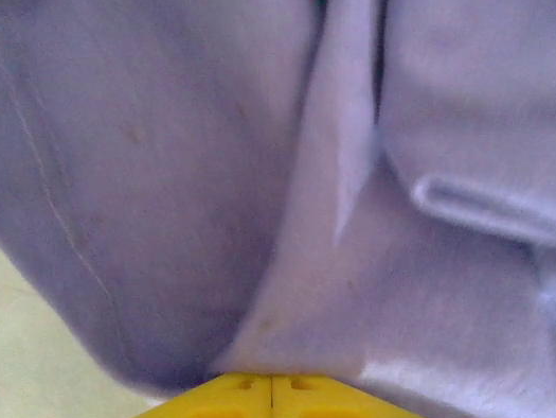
[request] What's the depth of point (460, 167) in this frame?
(a) 5.7 inches
(b) 1.6 inches
(c) 3.0 inches
(d) 0.8 inches
[reply] c
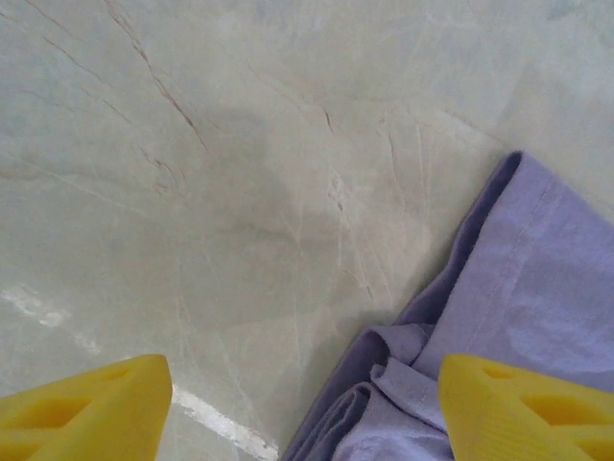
[request] What's the depth of point (327, 356) in this frame?
(a) 3.0 inches
(b) 5.2 inches
[reply] b
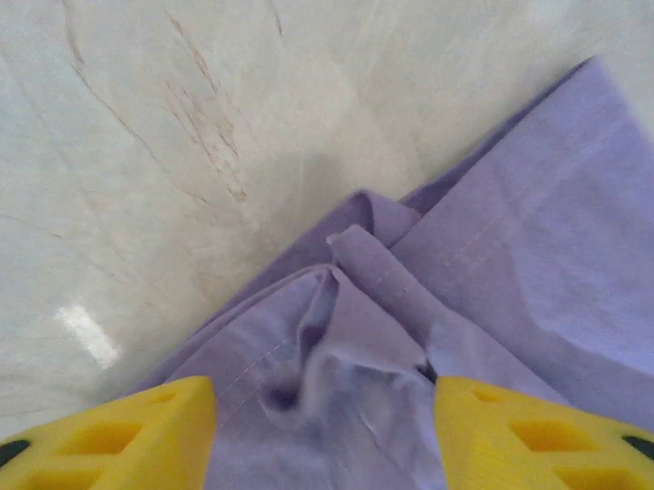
[request] What's the depth of point (261, 65) in this frame?
(a) 13.6 inches
(b) 23.5 inches
(c) 4.6 inches
(d) 7.9 inches
[reply] c
